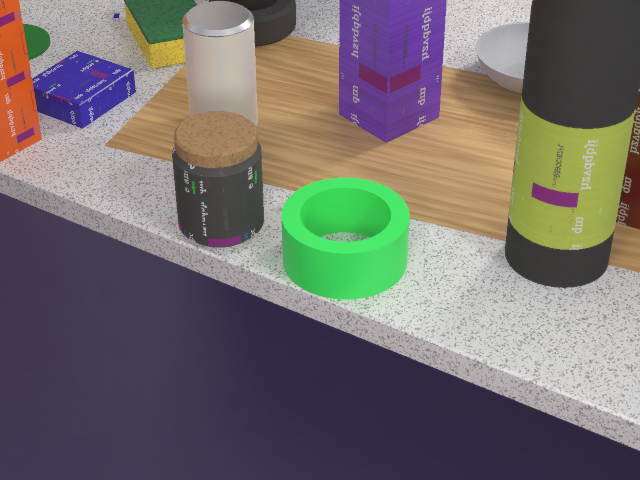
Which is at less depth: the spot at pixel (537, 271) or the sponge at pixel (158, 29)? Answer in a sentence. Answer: Of the spot at pixel (537, 271) and the sponge at pixel (158, 29), the one in front from the camera's view is the spot at pixel (537, 271).
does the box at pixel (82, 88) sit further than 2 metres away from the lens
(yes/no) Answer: no
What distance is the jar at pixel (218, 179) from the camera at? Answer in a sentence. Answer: The jar at pixel (218, 179) sits 1.03 metres from the camera.
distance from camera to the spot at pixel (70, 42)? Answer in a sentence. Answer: From the viewpoint of this photo, the spot at pixel (70, 42) is 1.37 metres away.
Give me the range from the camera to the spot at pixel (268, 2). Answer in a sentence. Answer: Along the camera's viewing axis, the spot at pixel (268, 2) is 1.36 metres out.
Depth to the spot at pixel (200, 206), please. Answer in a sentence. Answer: The depth of the spot at pixel (200, 206) is 1.05 metres.
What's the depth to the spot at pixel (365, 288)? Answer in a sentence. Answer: The spot at pixel (365, 288) has a depth from the camera of 1.02 metres.
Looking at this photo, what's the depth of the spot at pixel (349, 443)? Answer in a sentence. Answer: From the lens, the spot at pixel (349, 443) is about 1.94 metres away.
